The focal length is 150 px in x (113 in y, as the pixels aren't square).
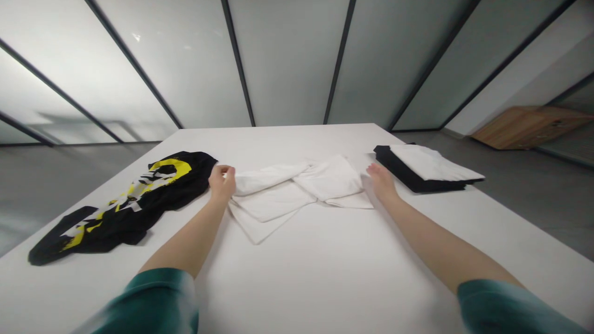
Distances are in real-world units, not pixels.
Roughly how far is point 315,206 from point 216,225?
0.254 meters

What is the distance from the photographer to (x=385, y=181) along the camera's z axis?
41.5 cm

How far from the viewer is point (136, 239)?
0.990 ft

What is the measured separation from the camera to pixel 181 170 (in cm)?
51.7

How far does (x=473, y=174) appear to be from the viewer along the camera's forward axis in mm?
473

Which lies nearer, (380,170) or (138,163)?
(380,170)

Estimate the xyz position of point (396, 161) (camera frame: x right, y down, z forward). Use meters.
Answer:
(0.348, -0.027, 0.547)

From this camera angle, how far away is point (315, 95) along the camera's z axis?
174.9 cm

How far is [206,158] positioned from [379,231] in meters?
0.667

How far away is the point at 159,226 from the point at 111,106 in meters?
2.629

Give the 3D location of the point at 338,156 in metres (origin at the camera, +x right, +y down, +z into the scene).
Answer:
(0.154, -0.056, 0.575)

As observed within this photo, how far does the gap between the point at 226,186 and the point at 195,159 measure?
348 millimetres

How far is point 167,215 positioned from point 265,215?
274mm

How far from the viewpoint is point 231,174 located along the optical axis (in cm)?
37.0

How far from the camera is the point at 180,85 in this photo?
1397 millimetres

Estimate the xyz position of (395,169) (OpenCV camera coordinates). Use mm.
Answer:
(345, 11, 543)

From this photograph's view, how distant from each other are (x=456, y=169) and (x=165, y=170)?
37.98 inches

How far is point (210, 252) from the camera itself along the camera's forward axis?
0.968ft

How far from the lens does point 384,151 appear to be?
59.2cm
